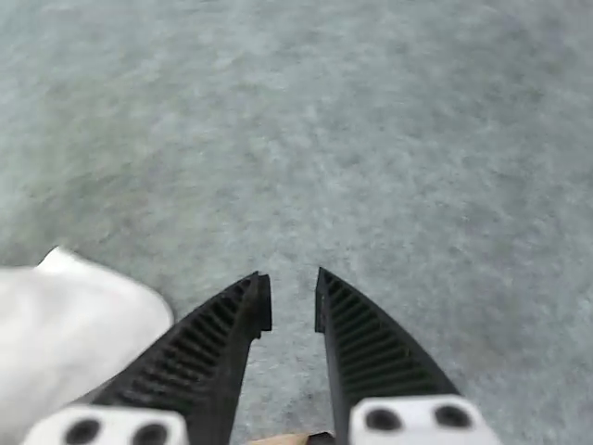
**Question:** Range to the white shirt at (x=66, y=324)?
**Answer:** 293 mm

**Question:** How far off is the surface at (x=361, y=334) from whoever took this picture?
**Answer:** 103 mm

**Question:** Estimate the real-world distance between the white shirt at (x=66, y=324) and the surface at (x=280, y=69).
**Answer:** 226 mm

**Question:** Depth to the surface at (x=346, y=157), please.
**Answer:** 267 mm

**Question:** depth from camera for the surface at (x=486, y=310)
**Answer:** 271 mm

